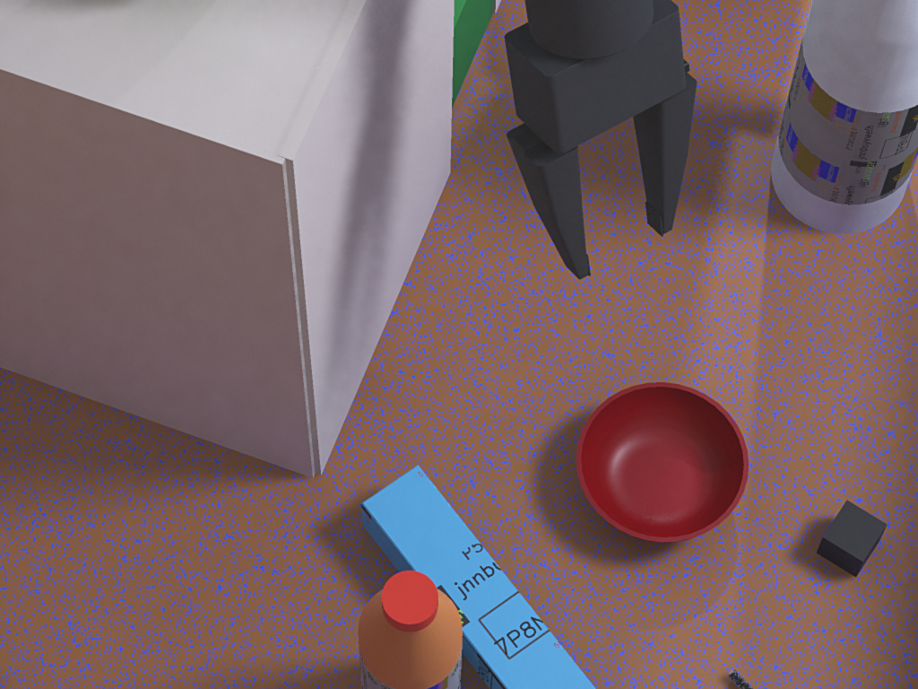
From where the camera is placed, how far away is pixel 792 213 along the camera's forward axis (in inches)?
66.90

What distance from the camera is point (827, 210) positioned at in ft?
5.482

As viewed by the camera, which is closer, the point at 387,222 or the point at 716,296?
the point at 387,222

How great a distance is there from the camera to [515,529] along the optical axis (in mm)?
1607

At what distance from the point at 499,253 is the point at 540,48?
37.0 cm

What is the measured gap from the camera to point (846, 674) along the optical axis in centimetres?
157.1

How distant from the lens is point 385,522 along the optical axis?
1.568 m

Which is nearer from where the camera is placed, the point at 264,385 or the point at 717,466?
the point at 264,385

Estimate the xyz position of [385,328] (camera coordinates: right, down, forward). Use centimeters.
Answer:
(-4.6, -1.0, 166.2)

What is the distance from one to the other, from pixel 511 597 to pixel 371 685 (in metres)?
0.117

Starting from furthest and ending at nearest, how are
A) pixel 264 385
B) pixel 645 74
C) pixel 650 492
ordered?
pixel 650 492
pixel 264 385
pixel 645 74

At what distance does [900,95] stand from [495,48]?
0.319m

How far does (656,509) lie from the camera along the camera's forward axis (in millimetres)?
1609

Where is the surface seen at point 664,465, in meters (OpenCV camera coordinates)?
(0.126, 0.074, 1.622)

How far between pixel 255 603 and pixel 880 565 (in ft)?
1.240

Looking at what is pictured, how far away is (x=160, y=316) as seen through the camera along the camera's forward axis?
1.480m

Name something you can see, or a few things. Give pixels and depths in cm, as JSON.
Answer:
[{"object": "bowl", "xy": [662, 462], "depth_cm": 162.2}]

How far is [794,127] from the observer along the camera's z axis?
162.7cm
